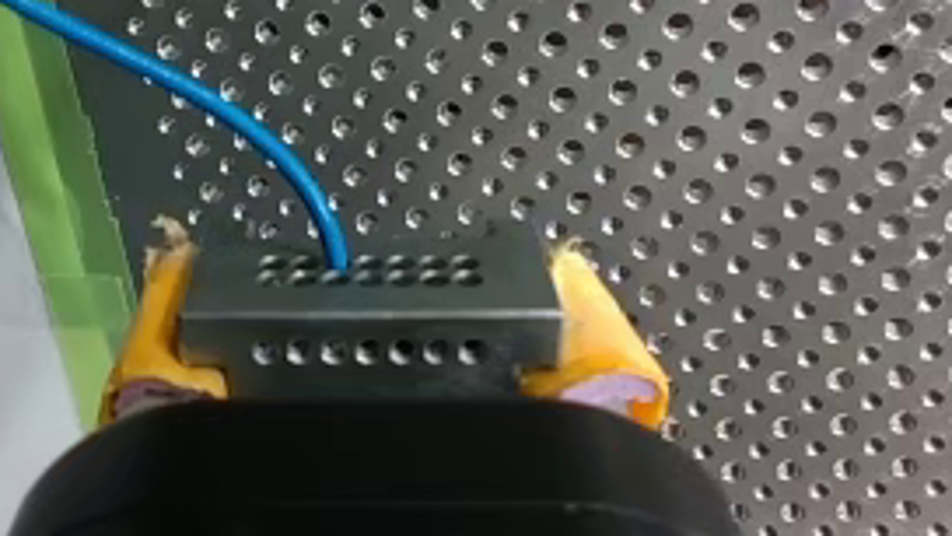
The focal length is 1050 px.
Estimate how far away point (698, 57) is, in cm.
34.8
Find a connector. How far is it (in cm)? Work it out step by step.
Location: (376, 285)
Edges: (183, 313), (557, 307)
Size in the image = sqrt((557 - 183)^2 + (313 - 307)^2) = 374 px
Real size: about 3.9 cm
Depth = focal length * real size / size in the image = 1050 * 3.9 / 374 = 10.9 cm
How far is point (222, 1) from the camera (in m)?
0.380
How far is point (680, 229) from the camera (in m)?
0.373
